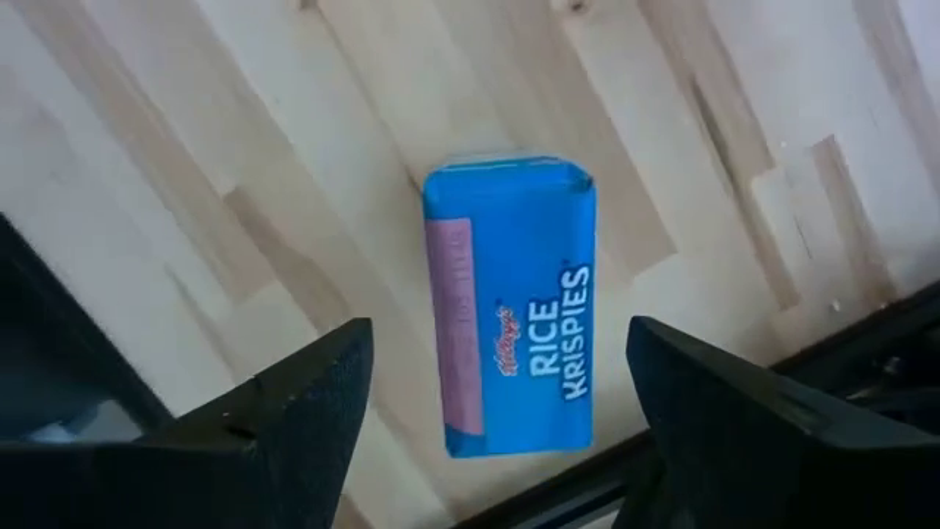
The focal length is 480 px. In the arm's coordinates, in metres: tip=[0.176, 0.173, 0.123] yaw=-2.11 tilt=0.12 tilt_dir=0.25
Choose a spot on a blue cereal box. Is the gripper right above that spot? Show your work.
Blue cereal box: at (510, 301)
Going straight down, the gripper lands at: (512, 336)
Offset right in the image: about 0.000 m
Offset up in the image: about 0.008 m
Image right, in the arm's axes = (cos(yaw), sin(yaw)) = (cos(-2.11), sin(-2.11)) = (-0.513, -0.858)
Image up, in the arm's axes = (-sin(yaw), cos(yaw)) = (0.858, -0.513)
Move = offset right * image right + offset up * image up = 0.000 * (-0.513, -0.858) + 0.008 * (0.858, -0.513) = (0.007, -0.004) m
New position = tip + move = (0.176, 0.173) + (0.007, -0.004) = (0.183, 0.169) m
Length of the move = sqrt(0.007^2 + (-0.004)^2) = 0.008 m
Lined up (within 0.02 m)? 0.008 < 0.02, so yes
